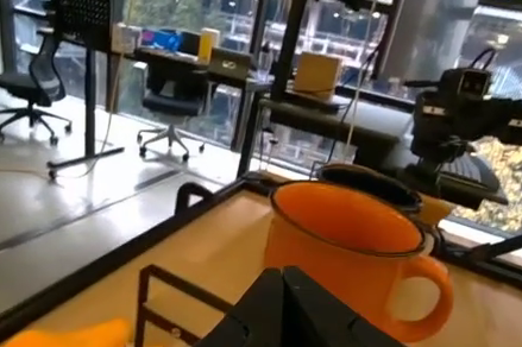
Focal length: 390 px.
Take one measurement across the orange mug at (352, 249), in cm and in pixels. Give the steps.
Real span: about 14.5 cm
Edges: (272, 205), (452, 305)
Apparent span = sqrt((452 - 272)^2 + (305 - 205)^2) = 206 px
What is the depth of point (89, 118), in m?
2.87
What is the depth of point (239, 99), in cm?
334.3
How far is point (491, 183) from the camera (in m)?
1.10
